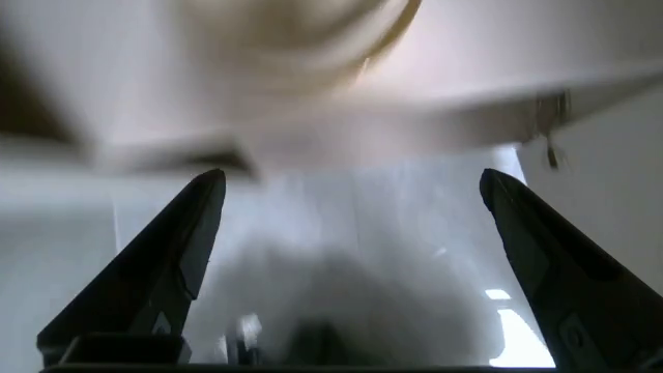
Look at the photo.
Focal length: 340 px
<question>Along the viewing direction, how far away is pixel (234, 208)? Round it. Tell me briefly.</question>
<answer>It's 71 cm away.</answer>
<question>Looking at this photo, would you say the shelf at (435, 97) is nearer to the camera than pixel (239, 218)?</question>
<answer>yep</answer>
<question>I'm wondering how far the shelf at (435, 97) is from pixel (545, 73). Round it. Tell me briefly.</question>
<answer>~6 cm</answer>
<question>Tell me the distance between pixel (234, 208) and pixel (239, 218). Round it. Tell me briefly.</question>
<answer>Looks like 2 cm.</answer>
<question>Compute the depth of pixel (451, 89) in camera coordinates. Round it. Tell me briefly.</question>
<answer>Close to 21 cm.</answer>
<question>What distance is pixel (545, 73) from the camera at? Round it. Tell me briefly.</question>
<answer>19 cm from the camera.</answer>
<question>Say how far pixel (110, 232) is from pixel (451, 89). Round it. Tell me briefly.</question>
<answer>It comes to 82 cm.</answer>
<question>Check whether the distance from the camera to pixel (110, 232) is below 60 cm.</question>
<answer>nope</answer>
